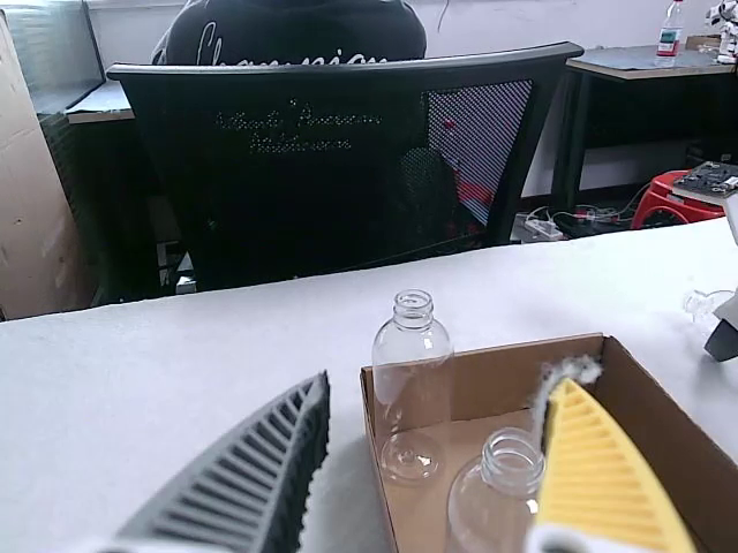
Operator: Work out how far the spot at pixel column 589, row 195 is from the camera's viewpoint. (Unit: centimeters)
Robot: approx. 212.9 cm
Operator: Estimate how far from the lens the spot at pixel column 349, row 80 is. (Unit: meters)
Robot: approx. 0.580 m
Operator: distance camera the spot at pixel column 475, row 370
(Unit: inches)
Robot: approx. 14.1 in
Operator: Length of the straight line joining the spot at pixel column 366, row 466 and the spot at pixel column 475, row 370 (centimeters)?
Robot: approx. 10.0 cm
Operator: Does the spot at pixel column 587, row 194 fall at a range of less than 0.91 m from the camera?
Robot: no
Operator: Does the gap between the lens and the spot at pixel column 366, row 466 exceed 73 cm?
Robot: no
